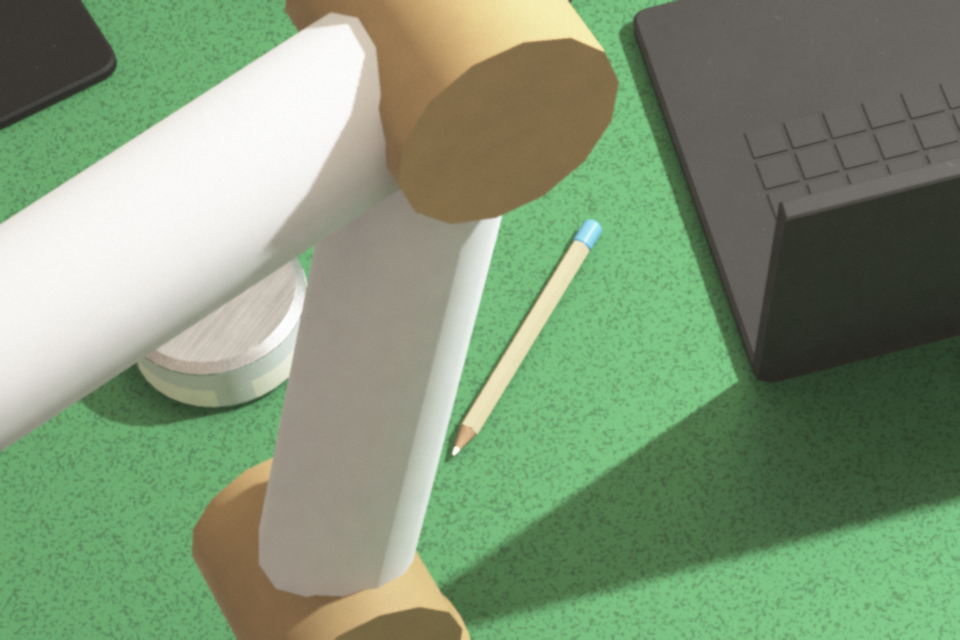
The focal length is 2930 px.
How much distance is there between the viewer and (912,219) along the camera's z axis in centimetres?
114.1

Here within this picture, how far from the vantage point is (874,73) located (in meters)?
1.38

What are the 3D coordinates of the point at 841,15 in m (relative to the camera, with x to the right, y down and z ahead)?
(0.173, -0.146, 1.405)

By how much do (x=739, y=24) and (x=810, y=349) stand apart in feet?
0.69

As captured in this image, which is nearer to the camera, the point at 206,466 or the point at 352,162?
the point at 352,162

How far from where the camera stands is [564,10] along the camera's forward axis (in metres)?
0.92

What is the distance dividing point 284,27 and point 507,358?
241mm

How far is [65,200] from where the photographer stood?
905mm

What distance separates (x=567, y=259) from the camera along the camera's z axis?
1.34m

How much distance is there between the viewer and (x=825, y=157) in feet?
4.45

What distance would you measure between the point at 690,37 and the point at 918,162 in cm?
13.3

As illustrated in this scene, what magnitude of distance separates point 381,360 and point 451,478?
0.29 m

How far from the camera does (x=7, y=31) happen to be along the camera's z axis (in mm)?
1462

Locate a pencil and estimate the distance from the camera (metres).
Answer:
(527, 333), 1.322 metres

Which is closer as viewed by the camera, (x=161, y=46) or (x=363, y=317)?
(x=363, y=317)

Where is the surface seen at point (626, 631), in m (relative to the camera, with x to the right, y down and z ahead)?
(0.062, 0.132, 1.239)

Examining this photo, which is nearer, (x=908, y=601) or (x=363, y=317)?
(x=363, y=317)

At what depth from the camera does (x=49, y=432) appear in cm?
133.0
